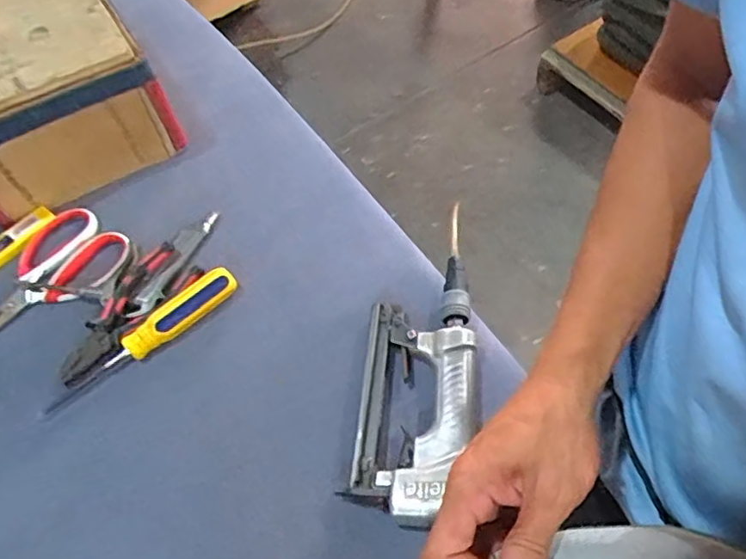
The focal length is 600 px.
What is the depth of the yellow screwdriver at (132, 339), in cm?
55.9
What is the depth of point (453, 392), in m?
0.515
